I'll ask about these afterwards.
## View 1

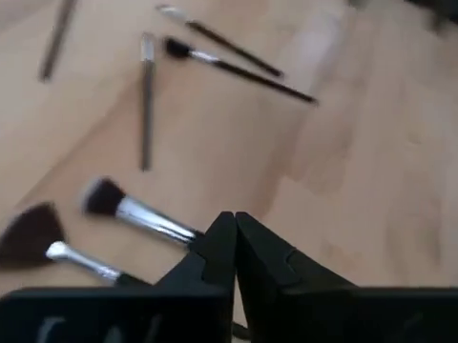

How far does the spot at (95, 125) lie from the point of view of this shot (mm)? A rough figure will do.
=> approx. 218 mm
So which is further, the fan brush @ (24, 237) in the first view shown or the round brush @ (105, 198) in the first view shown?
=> the round brush
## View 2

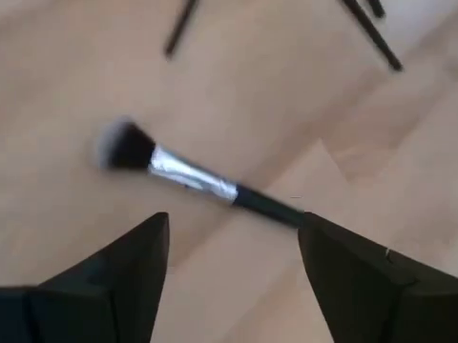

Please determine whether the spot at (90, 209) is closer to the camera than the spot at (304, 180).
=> yes
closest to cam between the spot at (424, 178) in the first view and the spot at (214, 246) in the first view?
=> the spot at (214, 246) in the first view
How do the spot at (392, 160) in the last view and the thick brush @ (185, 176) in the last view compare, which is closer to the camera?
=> the thick brush @ (185, 176) in the last view
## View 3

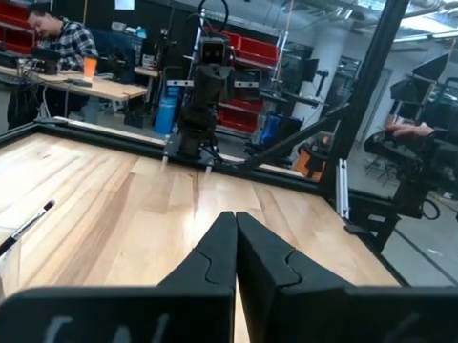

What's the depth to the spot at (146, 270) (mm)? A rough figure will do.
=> approx. 363 mm
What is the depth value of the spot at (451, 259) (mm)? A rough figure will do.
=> approx. 2871 mm
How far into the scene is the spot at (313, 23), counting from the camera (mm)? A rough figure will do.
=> approx. 4432 mm
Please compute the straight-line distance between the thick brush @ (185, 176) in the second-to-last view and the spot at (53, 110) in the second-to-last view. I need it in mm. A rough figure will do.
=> approx. 68 mm
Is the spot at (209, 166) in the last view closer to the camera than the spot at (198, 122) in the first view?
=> no
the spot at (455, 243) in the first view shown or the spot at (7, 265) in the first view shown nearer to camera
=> the spot at (7, 265) in the first view shown
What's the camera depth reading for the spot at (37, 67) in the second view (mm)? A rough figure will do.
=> approx. 132 mm
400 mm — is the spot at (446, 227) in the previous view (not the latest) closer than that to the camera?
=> yes
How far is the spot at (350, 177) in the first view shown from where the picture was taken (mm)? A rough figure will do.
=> approx. 274 mm
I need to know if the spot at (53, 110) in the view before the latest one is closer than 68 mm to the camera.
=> no
